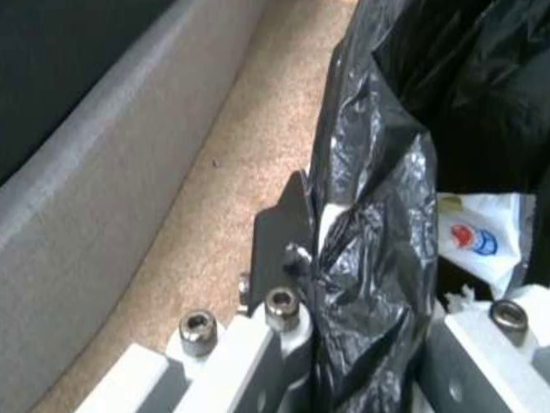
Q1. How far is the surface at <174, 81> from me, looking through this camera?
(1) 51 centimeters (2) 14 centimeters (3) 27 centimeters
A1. 1

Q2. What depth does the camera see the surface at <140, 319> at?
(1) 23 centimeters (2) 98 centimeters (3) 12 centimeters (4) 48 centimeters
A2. 4

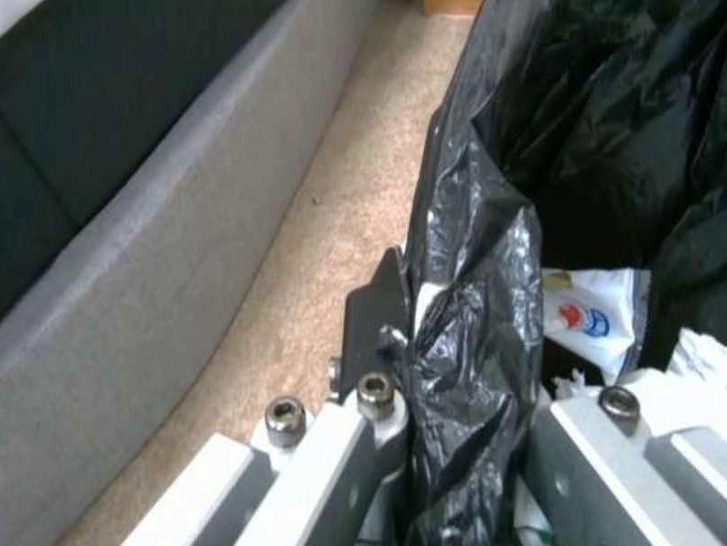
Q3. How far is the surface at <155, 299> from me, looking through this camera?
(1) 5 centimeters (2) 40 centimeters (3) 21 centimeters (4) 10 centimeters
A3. 2

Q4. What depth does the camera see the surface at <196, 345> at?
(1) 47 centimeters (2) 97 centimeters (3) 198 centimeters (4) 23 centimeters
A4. 1

